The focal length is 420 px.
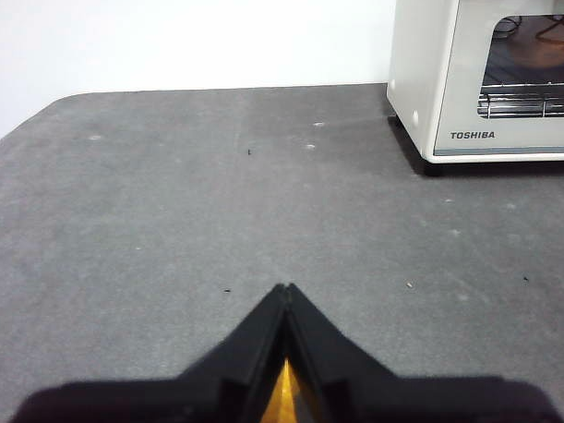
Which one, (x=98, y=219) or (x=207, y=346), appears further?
(x=98, y=219)

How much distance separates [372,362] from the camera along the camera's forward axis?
0.084m

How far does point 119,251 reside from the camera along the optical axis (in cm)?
34.5

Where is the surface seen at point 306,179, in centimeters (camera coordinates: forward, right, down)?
(43.6, 2.6, -3.3)

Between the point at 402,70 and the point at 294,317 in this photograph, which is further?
the point at 402,70

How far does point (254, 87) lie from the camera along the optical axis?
2.354 ft

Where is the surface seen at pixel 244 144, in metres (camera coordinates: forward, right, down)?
(0.516, -0.047, -0.082)

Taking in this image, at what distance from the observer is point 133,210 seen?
396 millimetres

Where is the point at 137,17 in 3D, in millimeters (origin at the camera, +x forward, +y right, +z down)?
(660, -226, -303)

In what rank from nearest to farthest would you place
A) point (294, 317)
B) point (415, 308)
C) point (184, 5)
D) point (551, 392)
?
point (294, 317) → point (551, 392) → point (415, 308) → point (184, 5)

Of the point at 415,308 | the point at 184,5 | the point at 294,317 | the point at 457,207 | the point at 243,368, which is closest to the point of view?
the point at 243,368

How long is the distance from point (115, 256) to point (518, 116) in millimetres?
373

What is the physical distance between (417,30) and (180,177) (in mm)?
289

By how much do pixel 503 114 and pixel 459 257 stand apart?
15.3cm

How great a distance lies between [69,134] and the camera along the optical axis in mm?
563

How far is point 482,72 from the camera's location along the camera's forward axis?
1.200ft

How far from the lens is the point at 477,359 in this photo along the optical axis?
245mm

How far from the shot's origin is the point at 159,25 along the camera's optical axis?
667 mm

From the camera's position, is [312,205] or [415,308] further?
[312,205]

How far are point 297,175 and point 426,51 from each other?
0.568ft

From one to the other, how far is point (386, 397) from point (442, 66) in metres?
0.369

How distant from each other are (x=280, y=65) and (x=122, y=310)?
1.749ft

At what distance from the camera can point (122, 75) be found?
702 mm
